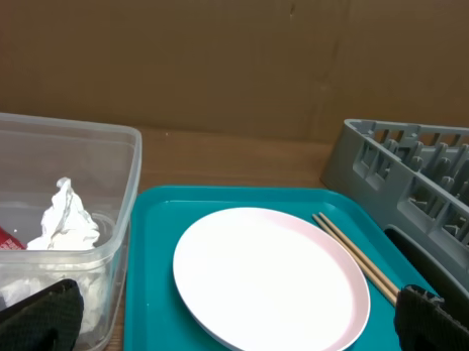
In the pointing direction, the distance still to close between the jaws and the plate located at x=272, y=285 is 16.9 cm.
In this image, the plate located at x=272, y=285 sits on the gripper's right.
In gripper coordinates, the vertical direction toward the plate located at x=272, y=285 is down.
